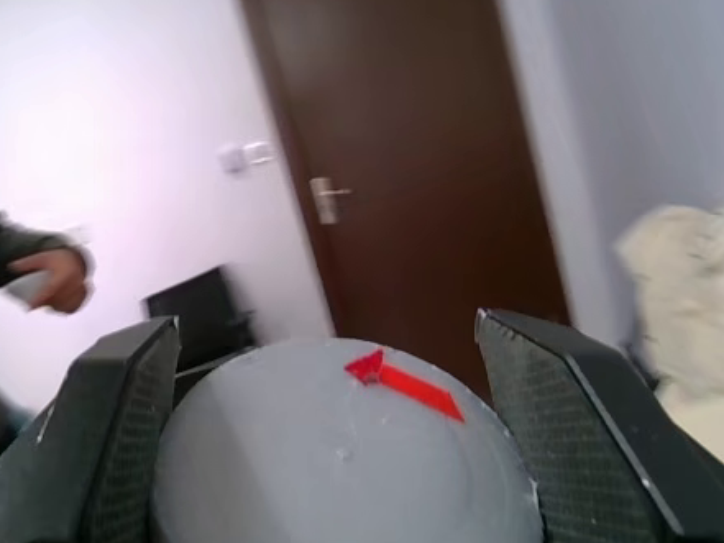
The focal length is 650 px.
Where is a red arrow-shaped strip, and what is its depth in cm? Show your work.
Location: (373, 371)
Endpoints: (360, 359), (459, 421)
Apparent size = √((459 - 360)² + (421 - 359)²) = 117 px
Physical size ≈ 1.6 cm
Distance = focal length · physical size / apparent size = 650 · 1.6 / 117 = 8.9 cm
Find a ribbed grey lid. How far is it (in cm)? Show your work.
Location: (350, 532)
Endpoints: (155, 514), (537, 514)
Apparent size = 537 - 155 = 382 px
Physical size ≈ 4.5 cm
Distance = focal length · physical size / apparent size = 650 · 4.5 / 382 = 7.7 cm
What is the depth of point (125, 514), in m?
0.07
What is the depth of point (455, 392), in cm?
8.8
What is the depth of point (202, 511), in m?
0.07
